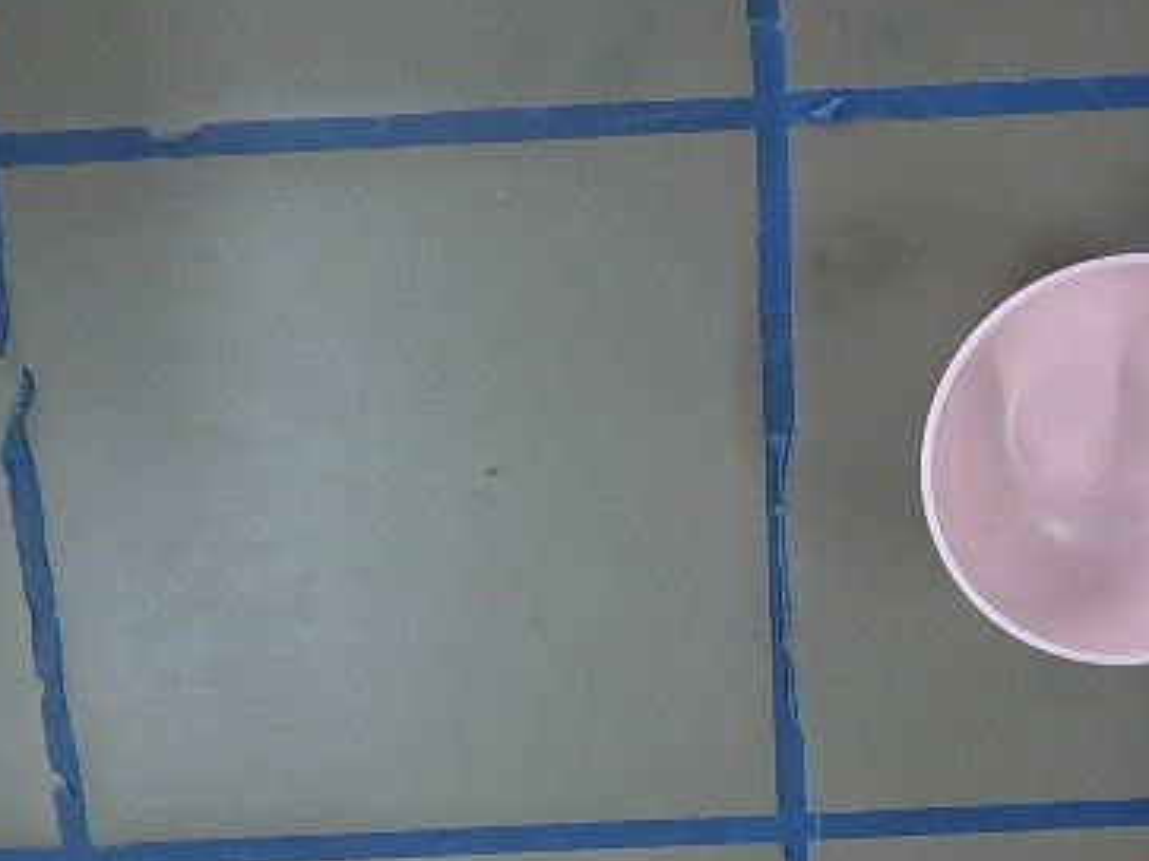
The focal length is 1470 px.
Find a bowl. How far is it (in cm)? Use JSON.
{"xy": [1137, 422], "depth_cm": 46.3}
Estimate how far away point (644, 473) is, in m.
0.470
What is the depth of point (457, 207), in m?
0.452
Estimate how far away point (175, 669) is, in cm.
48.2
